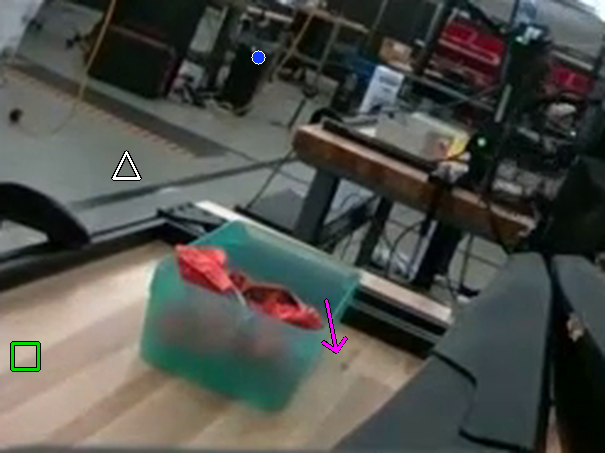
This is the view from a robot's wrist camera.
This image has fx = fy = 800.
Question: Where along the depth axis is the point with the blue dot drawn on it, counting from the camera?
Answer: 5.882 m.

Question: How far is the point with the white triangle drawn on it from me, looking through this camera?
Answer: 4.270 m.

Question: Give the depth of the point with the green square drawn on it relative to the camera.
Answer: 0.559 m.

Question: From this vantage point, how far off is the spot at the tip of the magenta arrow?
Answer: 0.720 m.

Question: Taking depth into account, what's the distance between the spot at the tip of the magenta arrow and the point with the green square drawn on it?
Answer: 0.260 m.

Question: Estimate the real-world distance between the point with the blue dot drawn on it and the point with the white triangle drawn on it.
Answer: 1.933 m.

